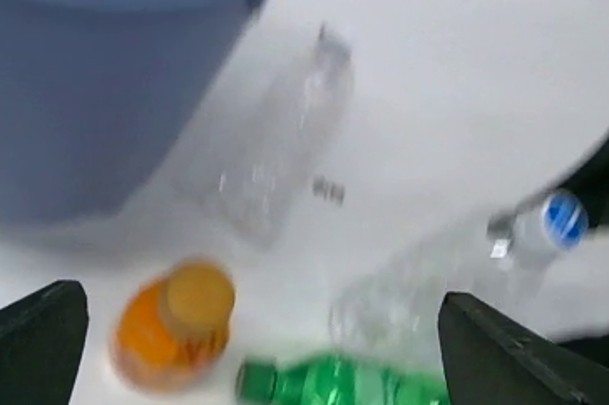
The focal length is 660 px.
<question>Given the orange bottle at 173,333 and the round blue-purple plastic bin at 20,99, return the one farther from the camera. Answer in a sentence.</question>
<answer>The farther one is the orange bottle.</answer>
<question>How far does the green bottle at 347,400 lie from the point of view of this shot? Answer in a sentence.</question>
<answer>Its depth is about 41.9 cm.</answer>
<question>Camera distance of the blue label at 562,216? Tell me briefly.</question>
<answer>About 33.9 cm.</answer>
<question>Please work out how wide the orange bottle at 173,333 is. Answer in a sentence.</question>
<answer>That'd be about 5.8 cm.</answer>
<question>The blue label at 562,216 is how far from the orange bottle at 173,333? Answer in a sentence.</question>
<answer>It's about 21.4 cm.</answer>
